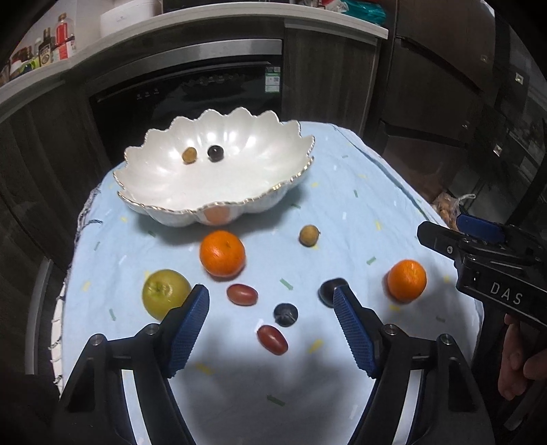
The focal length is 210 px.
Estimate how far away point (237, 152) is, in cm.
34.9
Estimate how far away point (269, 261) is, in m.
0.218
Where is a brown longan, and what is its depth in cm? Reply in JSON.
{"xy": [188, 155], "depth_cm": 31.4}
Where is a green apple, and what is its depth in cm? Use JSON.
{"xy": [164, 297], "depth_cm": 14.8}
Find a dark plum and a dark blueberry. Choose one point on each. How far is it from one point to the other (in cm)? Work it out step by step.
Dark plum: pixel (328, 291), depth ≈ 17.7 cm
Dark blueberry: pixel (285, 314), depth ≈ 17.0 cm
Gap across the image ≈ 4.2 cm
Depth gap = 17.7 - 17.0 = 0.7 cm
Distance = √(gap across the image² + depth gap²) = √(4.2² + 0.7²) = 4.3 cm
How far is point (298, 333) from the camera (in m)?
0.169
